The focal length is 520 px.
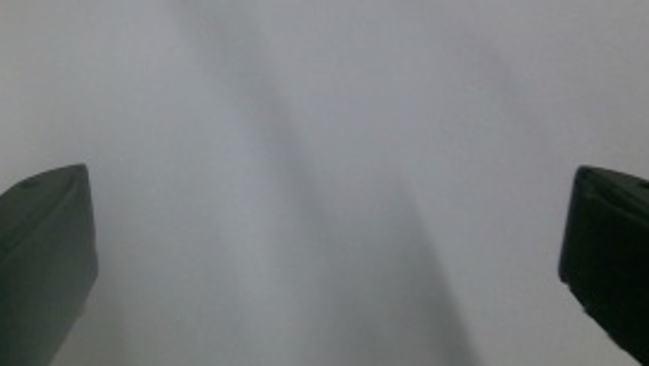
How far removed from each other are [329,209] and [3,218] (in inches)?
3.93

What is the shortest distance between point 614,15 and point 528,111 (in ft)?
0.158

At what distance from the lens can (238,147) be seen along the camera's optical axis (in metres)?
0.161

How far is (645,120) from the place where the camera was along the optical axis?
0.553ft

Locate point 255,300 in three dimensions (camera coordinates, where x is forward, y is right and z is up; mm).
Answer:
(149, -20, -33)

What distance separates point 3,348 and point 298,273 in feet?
0.312

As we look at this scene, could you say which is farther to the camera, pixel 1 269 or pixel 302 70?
pixel 302 70

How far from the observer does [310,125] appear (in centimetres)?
16.4

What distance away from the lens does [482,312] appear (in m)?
0.151

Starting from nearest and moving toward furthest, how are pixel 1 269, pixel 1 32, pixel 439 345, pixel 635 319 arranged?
pixel 1 269 < pixel 635 319 < pixel 439 345 < pixel 1 32

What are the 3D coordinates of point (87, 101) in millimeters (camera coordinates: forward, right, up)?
(163, -78, 27)

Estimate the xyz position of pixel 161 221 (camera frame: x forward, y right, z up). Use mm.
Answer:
(154, -49, -11)

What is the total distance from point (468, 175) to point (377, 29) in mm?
57

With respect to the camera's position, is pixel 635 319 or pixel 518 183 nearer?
pixel 635 319

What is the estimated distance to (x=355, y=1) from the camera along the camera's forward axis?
17.7cm

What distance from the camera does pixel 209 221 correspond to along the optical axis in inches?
6.09

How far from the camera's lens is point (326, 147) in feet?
0.532

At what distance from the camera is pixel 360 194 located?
0.159 m

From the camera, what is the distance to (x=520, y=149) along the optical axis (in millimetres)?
164

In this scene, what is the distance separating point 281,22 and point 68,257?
0.119 meters

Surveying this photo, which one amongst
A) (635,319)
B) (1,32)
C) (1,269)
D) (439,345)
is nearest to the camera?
(1,269)

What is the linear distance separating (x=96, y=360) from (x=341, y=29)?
0.126 m
